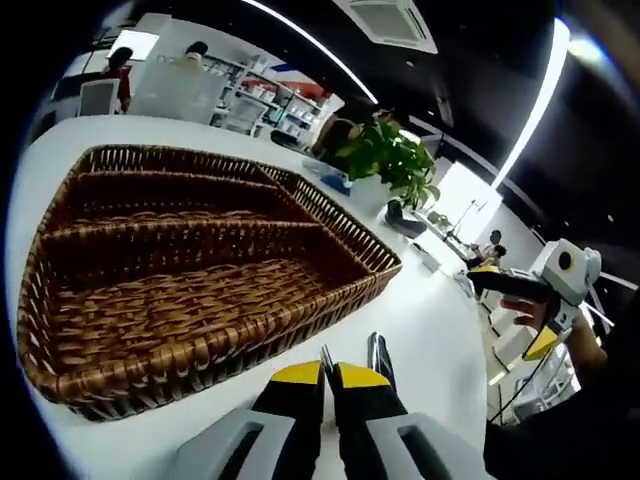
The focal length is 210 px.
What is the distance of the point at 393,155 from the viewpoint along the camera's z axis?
560 mm

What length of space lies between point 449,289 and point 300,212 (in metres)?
0.49

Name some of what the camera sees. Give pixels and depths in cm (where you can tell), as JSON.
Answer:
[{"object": "fork", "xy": [326, 357]}, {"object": "wicker tray", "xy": [189, 269], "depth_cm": 13.1}]

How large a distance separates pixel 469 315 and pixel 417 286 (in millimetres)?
225

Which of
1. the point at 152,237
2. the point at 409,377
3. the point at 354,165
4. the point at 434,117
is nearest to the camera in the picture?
the point at 152,237

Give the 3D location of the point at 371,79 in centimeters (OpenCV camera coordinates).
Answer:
(83.7, -373.5, 313.5)

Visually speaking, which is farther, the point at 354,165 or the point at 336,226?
the point at 354,165

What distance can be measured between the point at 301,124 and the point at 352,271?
5.13m

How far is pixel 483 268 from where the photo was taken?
227mm

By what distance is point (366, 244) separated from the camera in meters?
0.30

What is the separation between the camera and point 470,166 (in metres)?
3.95

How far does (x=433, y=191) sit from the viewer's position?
676mm

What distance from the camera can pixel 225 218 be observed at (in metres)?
0.21

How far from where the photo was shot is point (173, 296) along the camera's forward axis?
0.11 meters

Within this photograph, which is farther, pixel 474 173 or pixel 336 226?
pixel 474 173

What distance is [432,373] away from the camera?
200 millimetres

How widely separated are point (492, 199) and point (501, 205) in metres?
0.28

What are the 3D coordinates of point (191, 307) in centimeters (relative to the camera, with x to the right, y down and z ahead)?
(-9.1, 3.2, 11.3)
